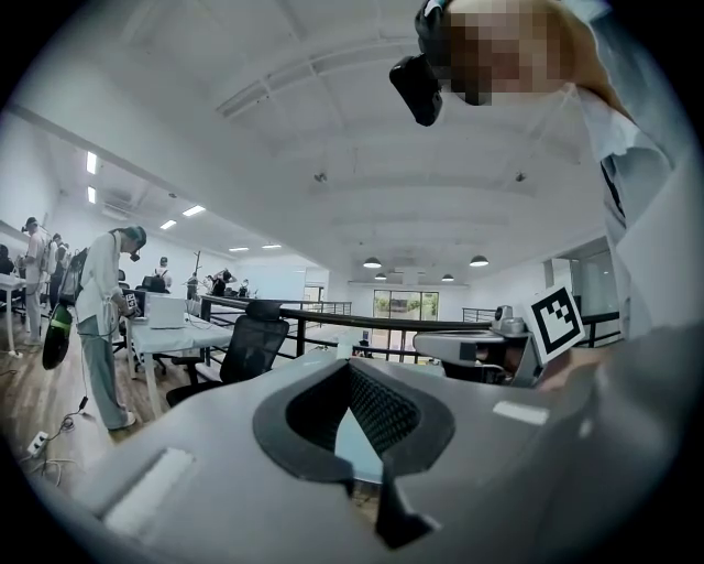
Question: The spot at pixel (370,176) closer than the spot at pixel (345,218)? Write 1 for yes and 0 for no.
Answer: 1

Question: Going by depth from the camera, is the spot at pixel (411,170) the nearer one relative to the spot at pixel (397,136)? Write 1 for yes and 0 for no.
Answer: 0

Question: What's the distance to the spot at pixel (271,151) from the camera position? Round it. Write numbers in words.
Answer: two hundred thirty-seven centimetres

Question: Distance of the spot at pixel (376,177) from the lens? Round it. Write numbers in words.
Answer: three hundred eleven centimetres

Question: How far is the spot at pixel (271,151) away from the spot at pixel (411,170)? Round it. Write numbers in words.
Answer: two hundred sixty-five centimetres

